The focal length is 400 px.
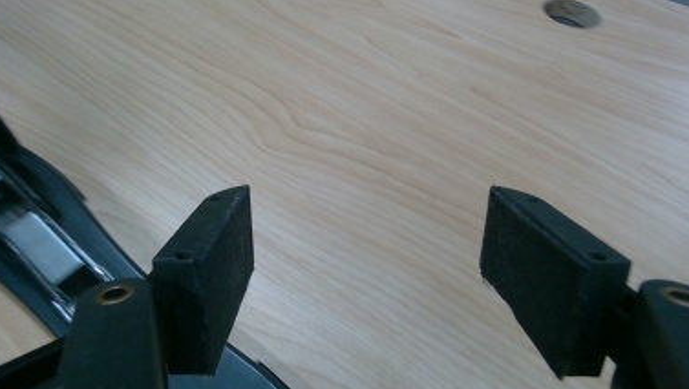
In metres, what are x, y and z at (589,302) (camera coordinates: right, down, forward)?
(0.042, 0.018, 0.069)

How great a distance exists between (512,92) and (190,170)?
0.732 feet

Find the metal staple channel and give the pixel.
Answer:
(28, 234)

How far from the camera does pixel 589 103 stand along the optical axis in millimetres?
282

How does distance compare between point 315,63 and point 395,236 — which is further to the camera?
point 315,63

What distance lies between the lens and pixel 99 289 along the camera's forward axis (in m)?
0.066

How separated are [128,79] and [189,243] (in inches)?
9.65

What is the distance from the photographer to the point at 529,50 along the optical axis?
316 mm

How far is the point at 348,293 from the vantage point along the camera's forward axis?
0.189 meters

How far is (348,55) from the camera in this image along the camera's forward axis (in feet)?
0.973

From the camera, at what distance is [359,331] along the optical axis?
0.587 feet

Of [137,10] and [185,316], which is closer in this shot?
[185,316]

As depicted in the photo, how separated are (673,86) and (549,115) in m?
0.114

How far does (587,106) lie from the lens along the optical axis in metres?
0.279

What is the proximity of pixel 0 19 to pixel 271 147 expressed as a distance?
10.08 inches

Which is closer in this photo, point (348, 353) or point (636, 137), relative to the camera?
point (348, 353)

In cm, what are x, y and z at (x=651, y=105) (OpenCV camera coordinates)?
(21.7, -6.4, 28.4)

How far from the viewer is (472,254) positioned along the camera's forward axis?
8.06 inches
